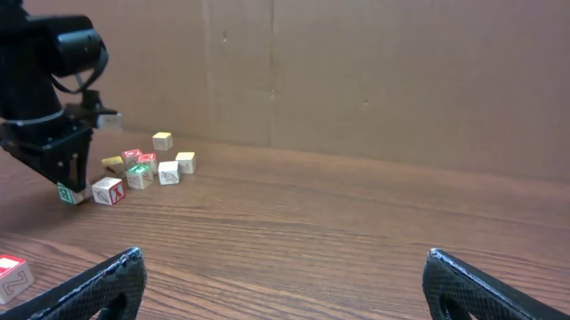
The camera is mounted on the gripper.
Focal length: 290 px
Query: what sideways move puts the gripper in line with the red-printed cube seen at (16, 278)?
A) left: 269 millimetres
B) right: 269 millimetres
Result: A)
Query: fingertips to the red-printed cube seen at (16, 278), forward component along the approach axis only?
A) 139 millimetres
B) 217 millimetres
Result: A)
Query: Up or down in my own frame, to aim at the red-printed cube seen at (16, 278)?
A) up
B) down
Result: B)
